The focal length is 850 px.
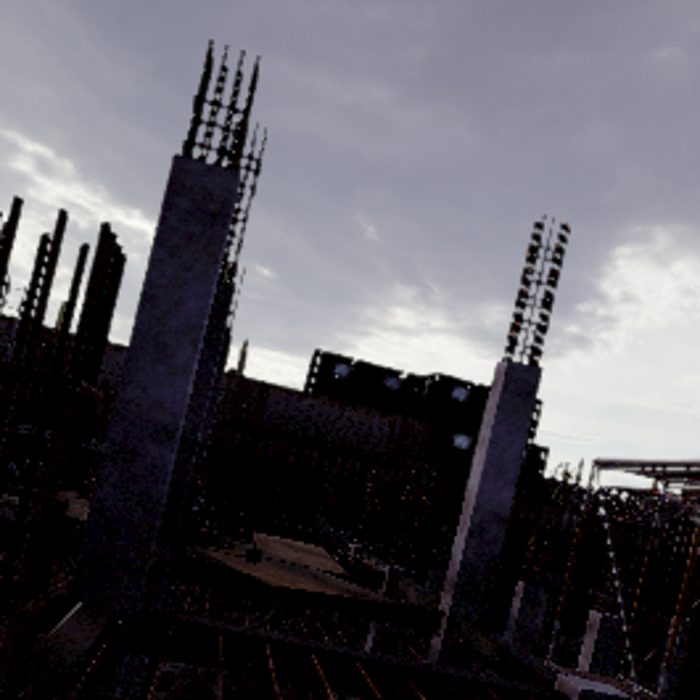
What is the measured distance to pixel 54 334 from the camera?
38.9 metres

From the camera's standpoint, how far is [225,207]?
8.09m

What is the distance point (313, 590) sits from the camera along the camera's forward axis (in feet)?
38.6

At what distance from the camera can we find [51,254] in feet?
9.67

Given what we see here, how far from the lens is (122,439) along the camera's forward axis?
766cm

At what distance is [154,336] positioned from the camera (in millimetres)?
7832

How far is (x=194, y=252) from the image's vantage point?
7.99m

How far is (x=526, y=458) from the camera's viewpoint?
136 feet

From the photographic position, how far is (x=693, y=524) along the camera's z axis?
29.3 m
